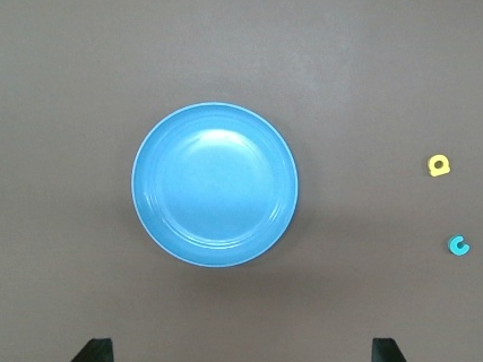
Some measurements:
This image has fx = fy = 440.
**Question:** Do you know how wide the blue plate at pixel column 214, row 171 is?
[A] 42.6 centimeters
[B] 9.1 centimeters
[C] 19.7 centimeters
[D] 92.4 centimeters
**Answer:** C

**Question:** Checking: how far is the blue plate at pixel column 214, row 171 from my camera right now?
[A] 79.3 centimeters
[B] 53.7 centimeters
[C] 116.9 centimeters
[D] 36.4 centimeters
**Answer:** B

